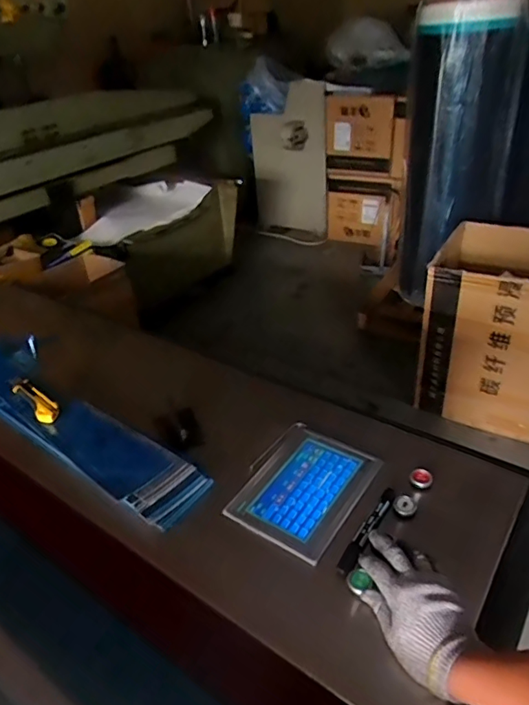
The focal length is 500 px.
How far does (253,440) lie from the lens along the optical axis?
0.858 metres

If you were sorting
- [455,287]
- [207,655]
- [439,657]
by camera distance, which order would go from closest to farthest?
[439,657] < [207,655] < [455,287]

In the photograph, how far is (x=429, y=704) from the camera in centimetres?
48.6

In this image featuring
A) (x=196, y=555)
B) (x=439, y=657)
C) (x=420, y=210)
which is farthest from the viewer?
(x=420, y=210)

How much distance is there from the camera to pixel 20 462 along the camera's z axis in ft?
2.579

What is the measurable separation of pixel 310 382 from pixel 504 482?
4.108 ft

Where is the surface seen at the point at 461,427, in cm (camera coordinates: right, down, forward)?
(73.7, 28.2, 188.8)

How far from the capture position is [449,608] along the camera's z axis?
50.5cm

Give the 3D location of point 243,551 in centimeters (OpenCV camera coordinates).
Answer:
(-2.6, 24.6, 62.4)

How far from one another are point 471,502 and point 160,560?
44.1cm

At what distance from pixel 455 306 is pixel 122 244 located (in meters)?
1.515

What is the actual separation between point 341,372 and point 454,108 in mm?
1140

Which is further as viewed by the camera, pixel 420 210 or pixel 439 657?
pixel 420 210

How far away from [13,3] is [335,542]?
2600 millimetres

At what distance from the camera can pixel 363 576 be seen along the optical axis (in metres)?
0.567

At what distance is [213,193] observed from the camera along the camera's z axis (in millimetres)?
2809

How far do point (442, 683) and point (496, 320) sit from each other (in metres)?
1.379

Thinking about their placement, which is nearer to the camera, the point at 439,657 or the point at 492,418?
the point at 439,657

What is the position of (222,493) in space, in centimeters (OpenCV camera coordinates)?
(-5.9, 19.6, 69.8)

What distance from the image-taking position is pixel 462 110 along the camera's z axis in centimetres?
197.7

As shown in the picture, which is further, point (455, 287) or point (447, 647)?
point (455, 287)

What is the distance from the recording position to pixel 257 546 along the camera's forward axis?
0.625m

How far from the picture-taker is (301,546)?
0.619 meters
